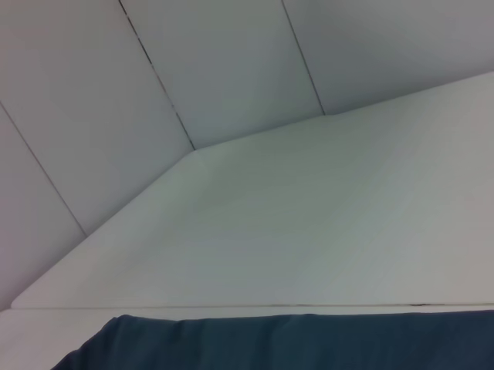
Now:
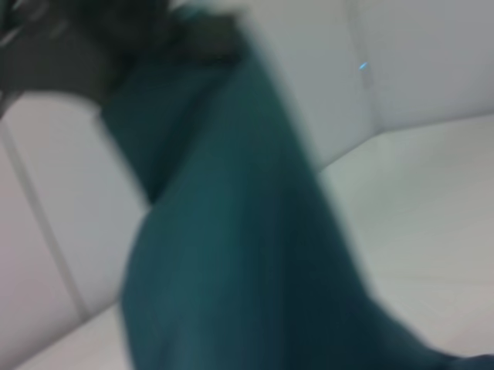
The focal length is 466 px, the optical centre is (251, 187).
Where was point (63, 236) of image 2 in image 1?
out of view
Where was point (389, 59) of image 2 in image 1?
[195, 76]
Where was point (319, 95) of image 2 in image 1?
[135, 115]
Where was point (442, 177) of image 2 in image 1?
[229, 193]
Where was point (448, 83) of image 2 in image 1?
[246, 96]
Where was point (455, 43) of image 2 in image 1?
[243, 62]
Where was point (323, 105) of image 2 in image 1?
[141, 124]
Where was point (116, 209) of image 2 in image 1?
out of view
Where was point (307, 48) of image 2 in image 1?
[115, 73]
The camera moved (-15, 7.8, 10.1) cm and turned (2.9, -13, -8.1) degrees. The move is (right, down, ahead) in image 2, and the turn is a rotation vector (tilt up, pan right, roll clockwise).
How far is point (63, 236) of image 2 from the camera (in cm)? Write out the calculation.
In image 1: out of view, so can't triangulate
Depth by eye: about 67.1 cm
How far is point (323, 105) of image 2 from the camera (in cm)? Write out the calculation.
In image 1: (141, 124)
Lens distortion: small
Corrected for the turn = (141, 124) rotated by (-2.9, 13, 8.1) degrees = (257, 142)
Disparity in x = 257 - 323 = -66 px
Pixels from centre = 257 - 251 = 6 px
Depth = (focal length * move right - pixels from centre * move ahead) / disparity = (466 * (-15) - 6 * 10.1) / (-66) = (-6990 - 60.6) / (-66) = -7050.6 / (-66) = 106.8 cm
